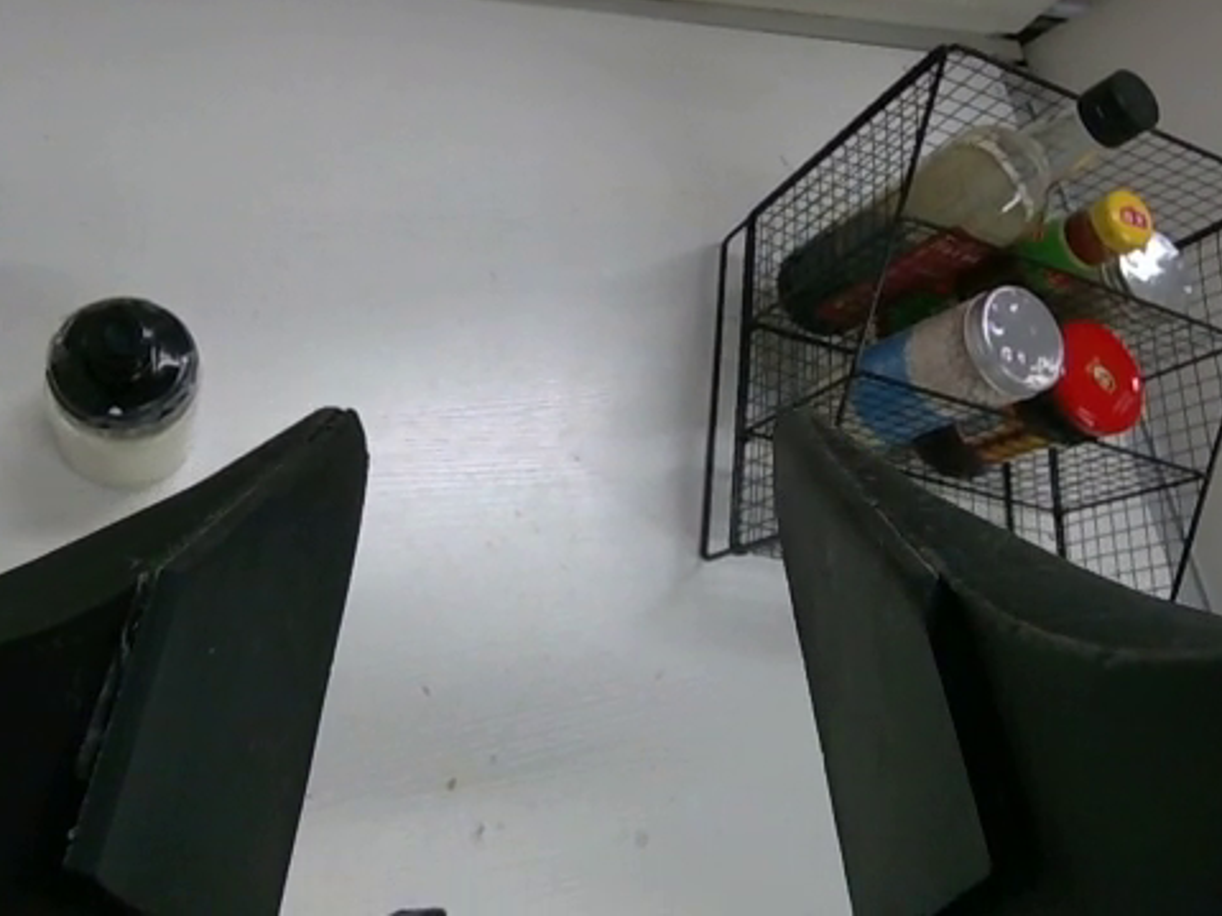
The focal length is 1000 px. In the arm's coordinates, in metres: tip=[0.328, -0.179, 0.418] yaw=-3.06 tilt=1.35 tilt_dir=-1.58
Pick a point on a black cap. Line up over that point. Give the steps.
Black cap: pixel (1118, 105)
Where the gripper would land: (271, 680)
Error right in the image ≈ 0.306 m
Error up in the image ≈ 0.229 m
Image right, in the arm's axes = (cos(yaw), sin(yaw)) = (cos(-3.06), sin(-3.06)) = (-0.997, -0.082)
Image up, in the arm's axes = (-sin(yaw), cos(yaw)) = (0.082, -0.997)
Move = error right × image right + error up × image up = 0.306 × (-0.997, -0.082) + 0.229 × (0.082, -0.997) = (-0.286, -0.253) m
New position = tip + move = (0.328, -0.179) + (-0.286, -0.253) = (0.042, -0.432) m
Length of the move = √((-0.286)² + (-0.253)²) = 0.382 m
Lined up before moving (within 0.02 m)? 0.382 ≥ 0.02, so no
